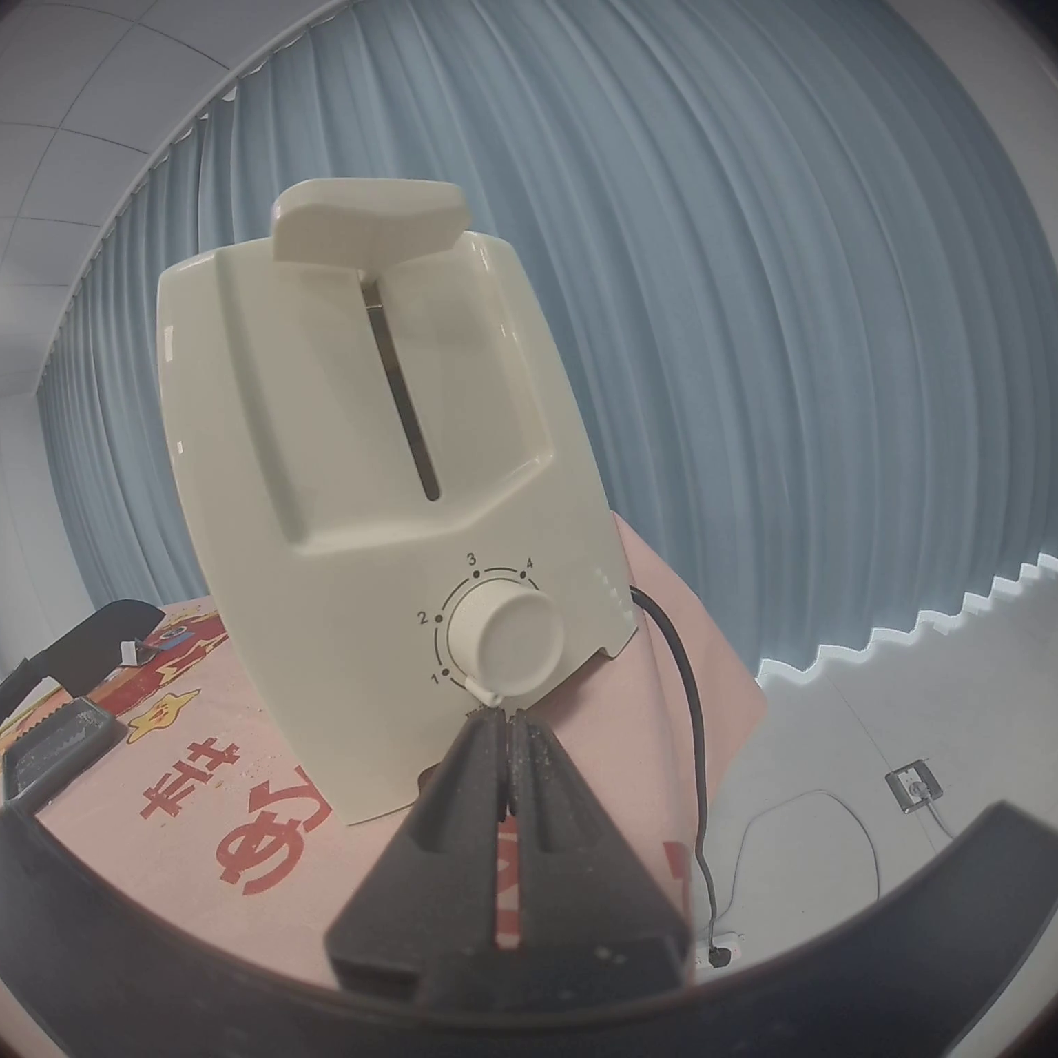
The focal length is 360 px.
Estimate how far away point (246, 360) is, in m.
0.07
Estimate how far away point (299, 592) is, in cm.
7.2
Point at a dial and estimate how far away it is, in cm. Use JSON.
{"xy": [503, 641], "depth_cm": 8.4}
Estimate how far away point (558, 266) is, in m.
0.71
